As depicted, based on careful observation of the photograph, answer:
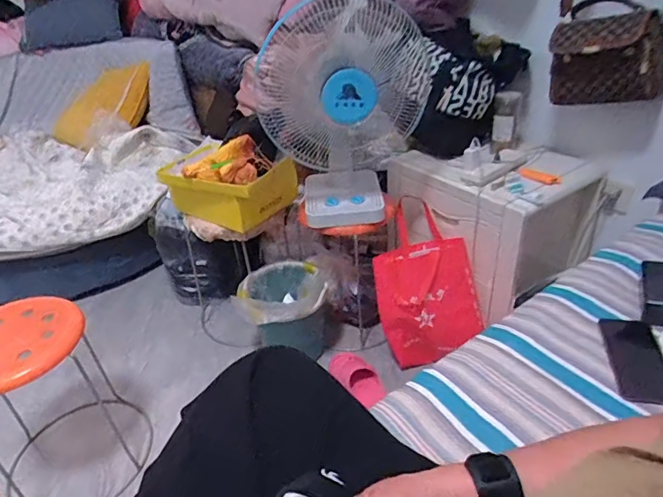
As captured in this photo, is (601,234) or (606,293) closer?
(606,293)

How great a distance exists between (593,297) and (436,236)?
0.670m

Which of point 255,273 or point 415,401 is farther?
point 255,273

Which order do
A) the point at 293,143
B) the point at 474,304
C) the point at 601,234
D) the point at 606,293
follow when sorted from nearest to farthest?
the point at 606,293, the point at 293,143, the point at 474,304, the point at 601,234

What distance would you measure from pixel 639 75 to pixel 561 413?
119.3cm

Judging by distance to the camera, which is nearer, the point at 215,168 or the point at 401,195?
the point at 215,168

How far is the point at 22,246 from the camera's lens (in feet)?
5.387

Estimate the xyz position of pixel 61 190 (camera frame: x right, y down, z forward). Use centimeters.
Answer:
(-99.7, -21.4, 180.5)

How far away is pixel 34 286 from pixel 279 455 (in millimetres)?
1757

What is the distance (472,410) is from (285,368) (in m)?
0.322

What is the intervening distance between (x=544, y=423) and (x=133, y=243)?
5.058 ft

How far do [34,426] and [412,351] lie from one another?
1.053m

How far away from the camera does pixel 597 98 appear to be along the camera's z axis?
4.931 ft

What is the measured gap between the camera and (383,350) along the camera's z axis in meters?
1.524

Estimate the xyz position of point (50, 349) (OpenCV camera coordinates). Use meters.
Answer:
(-0.574, 0.207, 1.000)

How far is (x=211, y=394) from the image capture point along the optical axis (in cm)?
50.7

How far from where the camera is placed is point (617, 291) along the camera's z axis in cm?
95.2

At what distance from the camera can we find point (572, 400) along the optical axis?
0.694 meters

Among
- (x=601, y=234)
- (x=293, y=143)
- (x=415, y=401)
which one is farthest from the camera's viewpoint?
(x=601, y=234)

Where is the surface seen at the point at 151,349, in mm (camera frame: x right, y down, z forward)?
(-577, 323, 1565)

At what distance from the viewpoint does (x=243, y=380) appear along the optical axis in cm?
51.0

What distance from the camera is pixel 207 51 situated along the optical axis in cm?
204.8

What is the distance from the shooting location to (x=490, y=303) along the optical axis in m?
1.401
